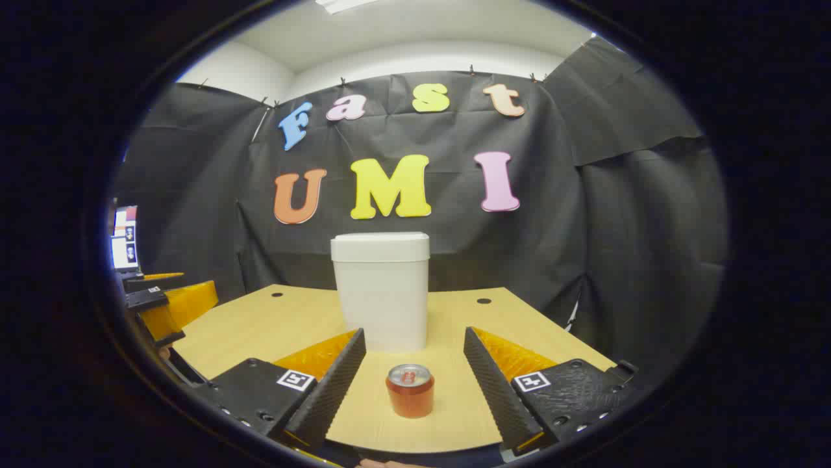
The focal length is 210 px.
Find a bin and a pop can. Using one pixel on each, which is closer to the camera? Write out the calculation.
Bin: pixel (382, 292), depth ≈ 40.8 cm
Pop can: pixel (409, 390), depth ≈ 20.5 cm
Comparison: 20.5 < 40.8
Closer to the camera: pop can
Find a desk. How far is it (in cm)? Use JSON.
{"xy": [286, 318], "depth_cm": 54.8}
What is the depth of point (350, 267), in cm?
39.9
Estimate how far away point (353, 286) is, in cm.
40.5
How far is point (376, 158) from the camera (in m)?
0.867
